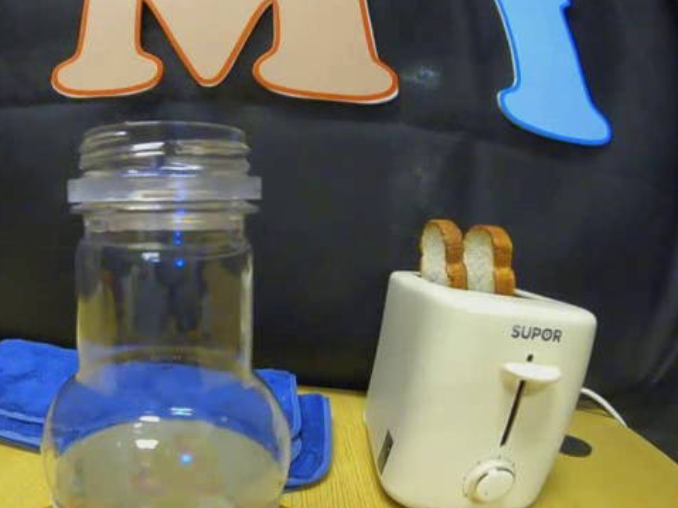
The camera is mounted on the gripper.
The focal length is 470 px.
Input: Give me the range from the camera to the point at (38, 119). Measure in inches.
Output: Maybe 14.6 inches.
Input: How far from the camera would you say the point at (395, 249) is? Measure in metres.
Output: Its depth is about 0.424 metres.
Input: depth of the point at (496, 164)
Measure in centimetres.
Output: It's roughly 42.6 centimetres from the lens.
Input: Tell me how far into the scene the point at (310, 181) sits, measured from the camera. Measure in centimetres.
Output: Depth: 40.6 centimetres.
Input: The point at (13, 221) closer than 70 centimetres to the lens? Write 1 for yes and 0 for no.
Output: 1
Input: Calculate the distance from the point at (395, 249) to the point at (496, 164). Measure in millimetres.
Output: Close to 145 millimetres.
